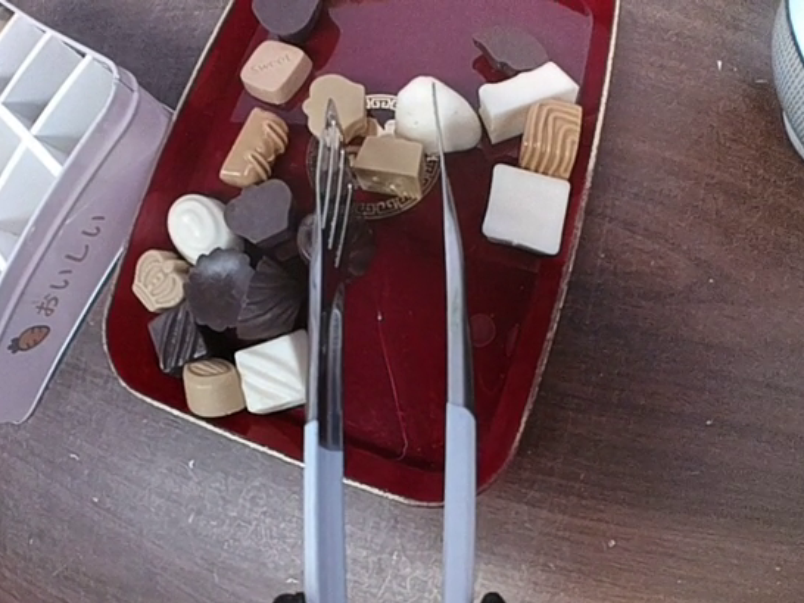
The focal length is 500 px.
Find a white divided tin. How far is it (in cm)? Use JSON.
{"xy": [31, 140], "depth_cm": 16.2}
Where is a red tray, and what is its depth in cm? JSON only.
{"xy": [379, 43], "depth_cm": 19.1}
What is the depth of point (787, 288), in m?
0.160
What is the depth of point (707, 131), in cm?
16.8
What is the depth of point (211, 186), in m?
0.198
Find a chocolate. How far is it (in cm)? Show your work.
Position in the image: (218, 283)
Endpoints: (205, 324), (229, 250)
Span in pixels = sqrt((229 - 205)**2 + (324 - 250)**2) = 78 px
Physical span ~ 2.9 cm
Depth = focal length * physical span / span in pixels = 500 * 2.9 / 78 = 18.6 cm
